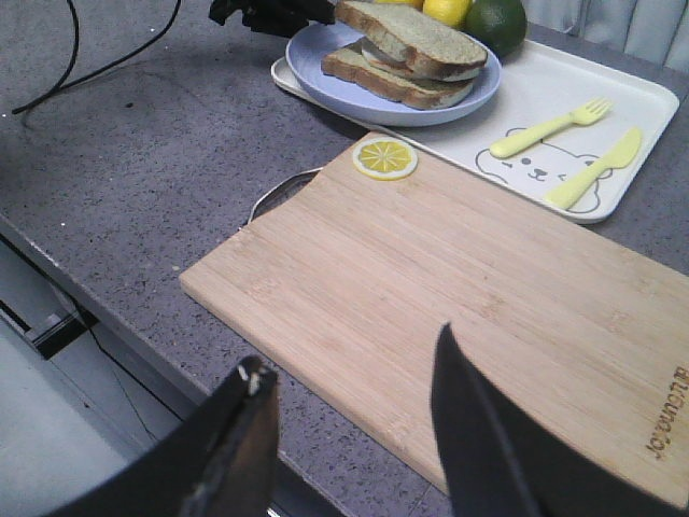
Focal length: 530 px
Of the spot at pixel (683,36) and the spot at pixel (542,178), the camera is farther from the spot at pixel (683,36).
Seen from the camera, the spot at pixel (126,502) lies at a depth of 64 mm.
The camera is separated from the spot at pixel (540,458) by 72 mm.
The depth of the spot at pixel (198,32) is 660 mm.
The camera sees the spot at pixel (501,192) at a depth of 447 mm.
The Euclidean distance from the spot at pixel (542,178) to the spot at pixel (540,458) measures 448 mm.
The camera sees the spot at pixel (548,363) at a depth of 338 mm.
